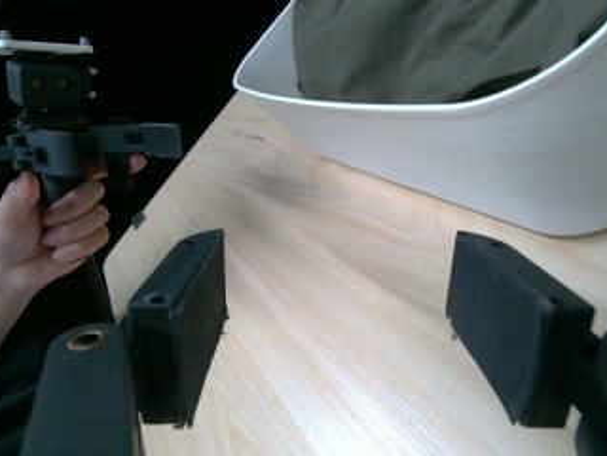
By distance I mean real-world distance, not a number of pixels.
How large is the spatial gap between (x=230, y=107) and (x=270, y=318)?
414 millimetres

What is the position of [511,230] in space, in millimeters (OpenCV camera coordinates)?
(102, 1, 203)

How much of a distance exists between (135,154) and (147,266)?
0.19m

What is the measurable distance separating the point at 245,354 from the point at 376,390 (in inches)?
4.33

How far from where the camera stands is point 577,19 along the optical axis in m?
0.13

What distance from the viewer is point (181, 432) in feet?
0.92

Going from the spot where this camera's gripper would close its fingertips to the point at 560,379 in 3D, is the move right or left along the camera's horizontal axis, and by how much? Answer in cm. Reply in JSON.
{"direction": "right", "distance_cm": 3.6}

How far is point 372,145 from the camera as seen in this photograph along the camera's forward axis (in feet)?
0.70

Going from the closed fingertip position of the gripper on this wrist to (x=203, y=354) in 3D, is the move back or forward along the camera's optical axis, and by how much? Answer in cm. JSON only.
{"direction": "back", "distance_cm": 2.9}

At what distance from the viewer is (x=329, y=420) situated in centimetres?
21.1

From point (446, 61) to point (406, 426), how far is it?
19.6 cm

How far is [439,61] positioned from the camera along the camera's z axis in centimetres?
24.9

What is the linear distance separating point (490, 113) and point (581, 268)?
9.1 centimetres

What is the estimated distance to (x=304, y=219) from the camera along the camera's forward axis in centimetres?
32.6

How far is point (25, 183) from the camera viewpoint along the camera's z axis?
0.29 meters

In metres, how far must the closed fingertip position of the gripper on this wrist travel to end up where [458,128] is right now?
0.07

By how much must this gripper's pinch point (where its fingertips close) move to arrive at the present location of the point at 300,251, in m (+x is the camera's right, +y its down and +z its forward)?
(-0.009, 0.011, 0.194)

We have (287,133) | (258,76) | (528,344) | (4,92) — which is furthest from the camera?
(4,92)

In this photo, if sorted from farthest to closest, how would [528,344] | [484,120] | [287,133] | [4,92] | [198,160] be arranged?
[4,92] > [198,160] > [287,133] > [484,120] > [528,344]

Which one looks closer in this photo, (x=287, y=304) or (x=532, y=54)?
(x=532, y=54)

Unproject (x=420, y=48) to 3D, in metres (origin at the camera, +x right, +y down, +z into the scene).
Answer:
(0.074, -0.114, 0.263)

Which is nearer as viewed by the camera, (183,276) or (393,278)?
(183,276)

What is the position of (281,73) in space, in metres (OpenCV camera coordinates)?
(-0.018, -0.129, 0.342)

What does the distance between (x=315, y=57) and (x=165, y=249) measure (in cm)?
28.1

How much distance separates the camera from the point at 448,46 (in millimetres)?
241

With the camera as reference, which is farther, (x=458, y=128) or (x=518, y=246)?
(x=518, y=246)

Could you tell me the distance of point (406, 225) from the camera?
251 mm
